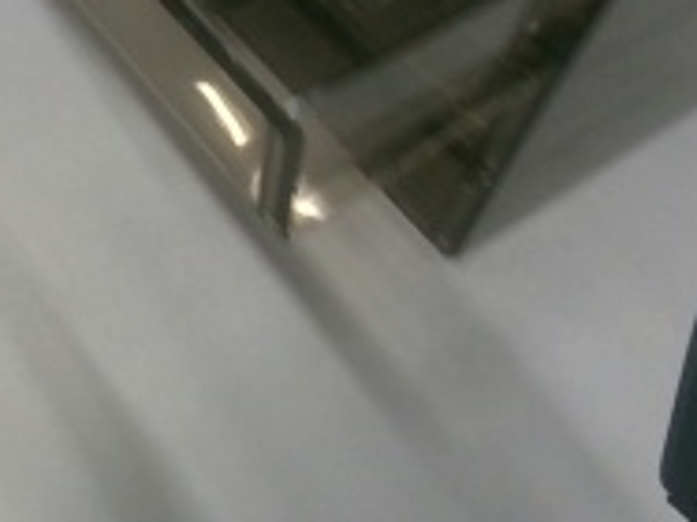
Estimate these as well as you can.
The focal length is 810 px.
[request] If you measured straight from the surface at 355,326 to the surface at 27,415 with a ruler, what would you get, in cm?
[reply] 8.7 centimetres
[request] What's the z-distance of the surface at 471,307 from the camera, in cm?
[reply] 22.8 centimetres
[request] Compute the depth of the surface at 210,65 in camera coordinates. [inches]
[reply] 5.2 inches
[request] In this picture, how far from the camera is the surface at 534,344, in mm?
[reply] 225 millimetres
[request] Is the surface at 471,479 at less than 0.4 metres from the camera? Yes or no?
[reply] yes
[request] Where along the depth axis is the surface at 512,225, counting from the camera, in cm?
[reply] 24.4 centimetres
